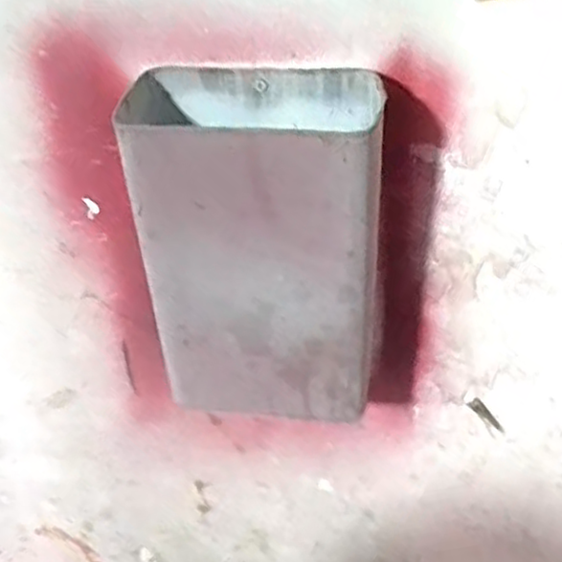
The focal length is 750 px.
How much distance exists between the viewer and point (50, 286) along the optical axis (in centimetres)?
72.6

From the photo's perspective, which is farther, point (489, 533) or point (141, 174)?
point (489, 533)

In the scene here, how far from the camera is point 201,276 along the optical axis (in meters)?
0.55

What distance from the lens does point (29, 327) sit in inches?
30.02

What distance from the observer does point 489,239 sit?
2.005 feet

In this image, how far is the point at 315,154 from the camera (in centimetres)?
47.1

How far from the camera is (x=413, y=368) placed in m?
0.71

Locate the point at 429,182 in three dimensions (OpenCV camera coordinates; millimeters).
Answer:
(118, -78, 597)

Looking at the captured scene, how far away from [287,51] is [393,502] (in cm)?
50.5

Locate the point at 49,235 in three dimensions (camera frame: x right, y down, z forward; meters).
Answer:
(-0.212, -0.042, 0.692)

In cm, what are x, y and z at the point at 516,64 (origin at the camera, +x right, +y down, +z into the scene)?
(16.6, -15.3, 53.1)

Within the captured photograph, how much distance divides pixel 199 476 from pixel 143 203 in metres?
0.44

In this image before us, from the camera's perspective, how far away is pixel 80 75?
0.60 m

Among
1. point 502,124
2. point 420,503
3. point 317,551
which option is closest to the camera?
point 502,124

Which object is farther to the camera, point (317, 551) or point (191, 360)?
point (317, 551)

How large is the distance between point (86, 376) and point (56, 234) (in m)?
0.17

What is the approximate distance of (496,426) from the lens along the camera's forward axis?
28.84 inches

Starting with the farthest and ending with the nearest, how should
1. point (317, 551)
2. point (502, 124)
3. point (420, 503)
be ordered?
point (317, 551) → point (420, 503) → point (502, 124)

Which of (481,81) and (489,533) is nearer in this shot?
(481,81)

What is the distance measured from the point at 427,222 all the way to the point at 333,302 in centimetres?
12.8

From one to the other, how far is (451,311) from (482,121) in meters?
0.18

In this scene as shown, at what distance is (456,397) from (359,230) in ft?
0.92

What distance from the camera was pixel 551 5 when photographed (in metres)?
0.50
